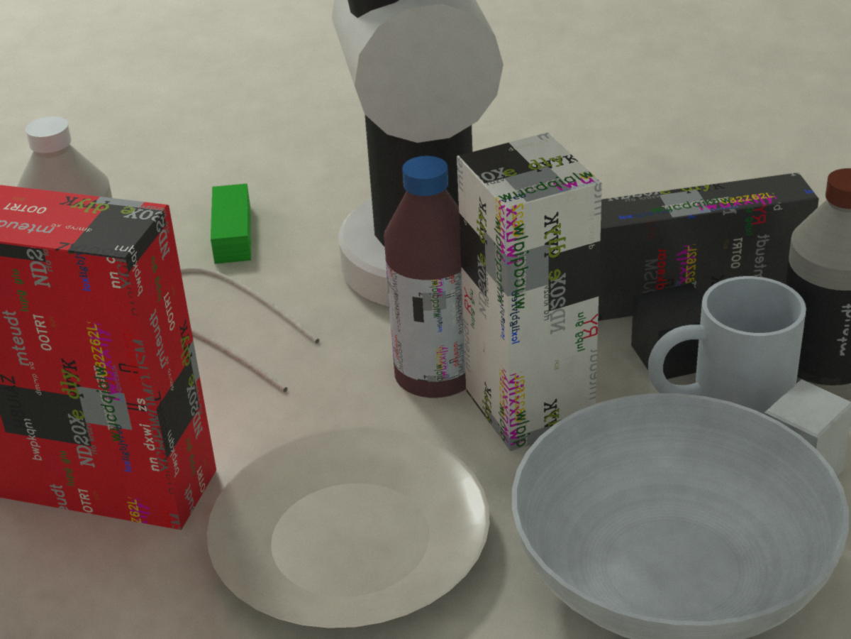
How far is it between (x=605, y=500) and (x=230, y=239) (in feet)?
1.35

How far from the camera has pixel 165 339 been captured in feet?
2.86

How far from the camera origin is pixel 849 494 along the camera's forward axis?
0.93 m

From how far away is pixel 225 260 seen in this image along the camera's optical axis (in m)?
1.18

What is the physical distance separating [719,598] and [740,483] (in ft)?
0.28

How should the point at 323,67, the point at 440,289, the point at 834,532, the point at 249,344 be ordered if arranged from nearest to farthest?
the point at 834,532
the point at 440,289
the point at 249,344
the point at 323,67

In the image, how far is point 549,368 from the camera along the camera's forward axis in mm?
951

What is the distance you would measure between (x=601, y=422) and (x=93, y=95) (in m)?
0.74

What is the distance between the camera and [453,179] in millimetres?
1084

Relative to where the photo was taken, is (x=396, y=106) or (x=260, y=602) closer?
(x=260, y=602)

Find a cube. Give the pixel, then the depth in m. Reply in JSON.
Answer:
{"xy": [663, 319], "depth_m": 1.016}

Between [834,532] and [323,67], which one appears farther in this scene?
[323,67]

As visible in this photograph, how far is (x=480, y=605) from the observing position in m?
0.87

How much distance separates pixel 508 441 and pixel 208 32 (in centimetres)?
74.5

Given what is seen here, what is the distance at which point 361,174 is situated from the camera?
128.7cm

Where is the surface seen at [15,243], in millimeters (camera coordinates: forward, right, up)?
(825, -235, 44)

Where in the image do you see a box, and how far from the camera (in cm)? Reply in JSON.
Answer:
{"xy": [698, 237], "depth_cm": 106.4}

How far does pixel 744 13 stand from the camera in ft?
4.98

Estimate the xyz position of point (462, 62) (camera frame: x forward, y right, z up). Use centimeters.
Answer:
(100.5, 2.5, 17.9)
